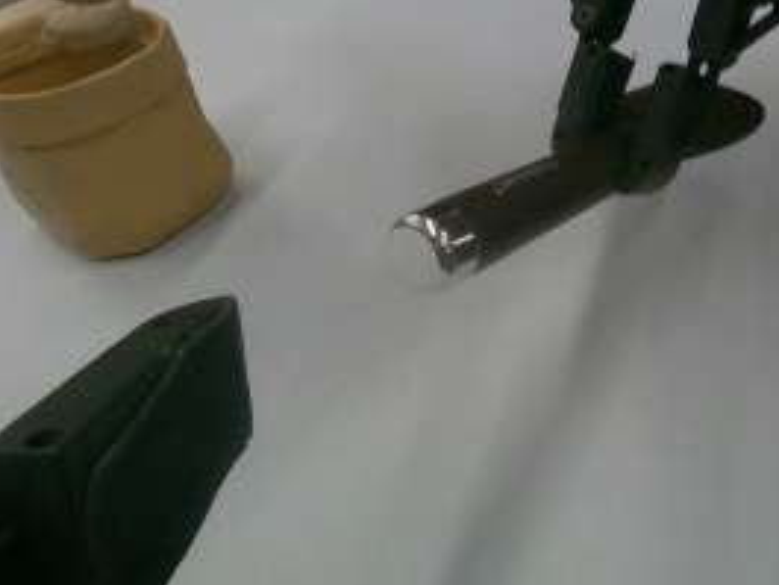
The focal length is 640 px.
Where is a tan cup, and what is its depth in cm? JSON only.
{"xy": [110, 154], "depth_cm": 23.2}
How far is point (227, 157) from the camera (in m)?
0.287
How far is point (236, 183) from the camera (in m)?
0.301
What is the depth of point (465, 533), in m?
0.192
